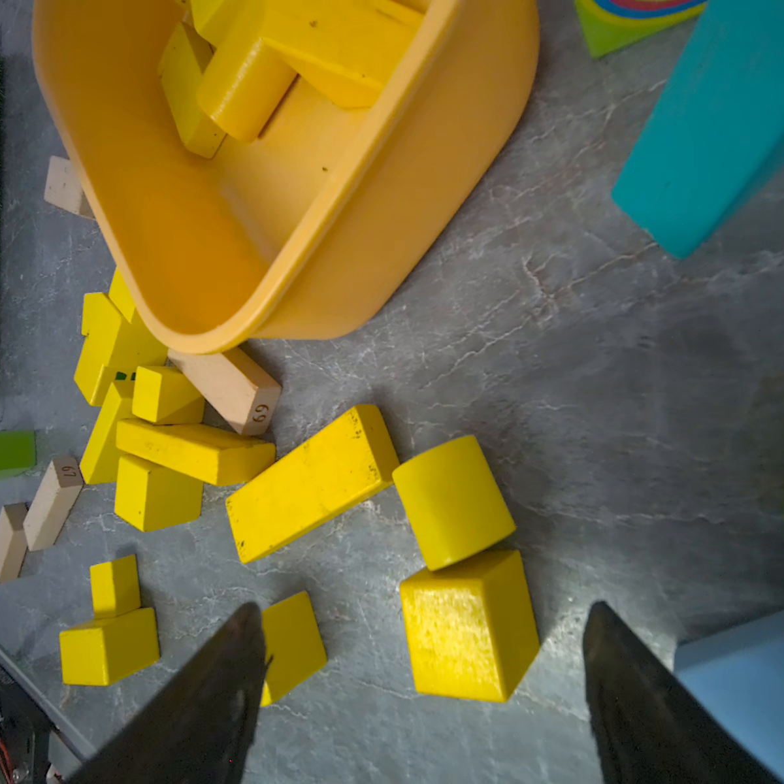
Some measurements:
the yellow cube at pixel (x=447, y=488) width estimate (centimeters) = 3
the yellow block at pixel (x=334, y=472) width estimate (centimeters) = 3
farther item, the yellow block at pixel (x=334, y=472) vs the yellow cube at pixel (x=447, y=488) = yellow block
